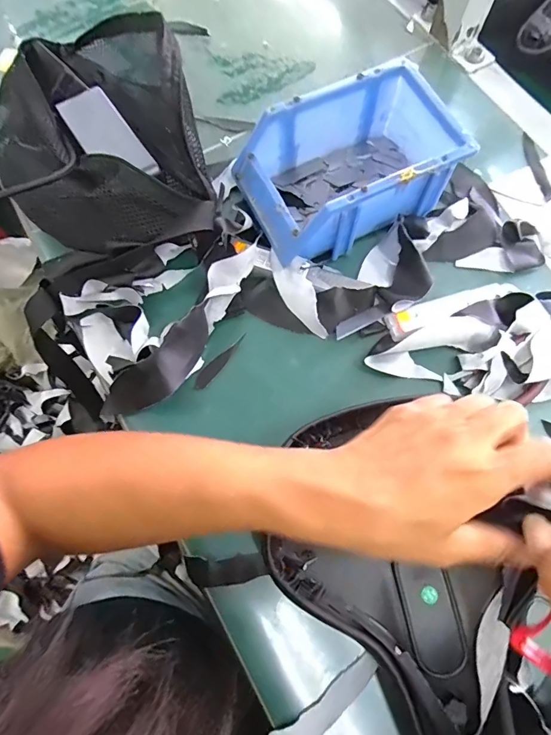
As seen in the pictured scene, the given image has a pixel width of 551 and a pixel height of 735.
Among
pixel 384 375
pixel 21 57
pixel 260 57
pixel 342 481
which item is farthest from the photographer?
pixel 260 57

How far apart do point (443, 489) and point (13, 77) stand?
1.699 ft

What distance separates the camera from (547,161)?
1.437ft

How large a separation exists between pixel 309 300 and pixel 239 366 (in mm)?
86

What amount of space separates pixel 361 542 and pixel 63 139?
0.421 meters

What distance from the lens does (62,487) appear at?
0.224 m

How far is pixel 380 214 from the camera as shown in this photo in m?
0.377

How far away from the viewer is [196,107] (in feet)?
1.563

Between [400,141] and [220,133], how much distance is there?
0.190 meters

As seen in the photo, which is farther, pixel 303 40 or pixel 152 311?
pixel 303 40

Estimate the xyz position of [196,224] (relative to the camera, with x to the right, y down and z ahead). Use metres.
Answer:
(-0.068, -0.123, 0.360)

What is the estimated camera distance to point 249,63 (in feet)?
1.600

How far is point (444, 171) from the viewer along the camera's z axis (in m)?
0.346

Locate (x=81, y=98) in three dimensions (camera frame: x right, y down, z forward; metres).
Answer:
(-0.187, -0.259, 0.403)

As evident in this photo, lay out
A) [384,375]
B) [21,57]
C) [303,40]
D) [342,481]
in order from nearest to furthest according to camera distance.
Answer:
[342,481], [384,375], [21,57], [303,40]

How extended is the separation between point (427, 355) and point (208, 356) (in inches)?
7.57

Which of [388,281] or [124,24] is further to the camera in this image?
[124,24]

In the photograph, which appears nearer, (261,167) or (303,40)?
(261,167)

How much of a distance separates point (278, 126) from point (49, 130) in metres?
0.208

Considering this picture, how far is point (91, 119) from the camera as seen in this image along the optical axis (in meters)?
0.398

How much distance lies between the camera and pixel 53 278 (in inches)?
15.22

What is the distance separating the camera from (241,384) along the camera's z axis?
35.9cm

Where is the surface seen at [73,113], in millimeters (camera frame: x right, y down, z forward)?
(-194, -244, 401)
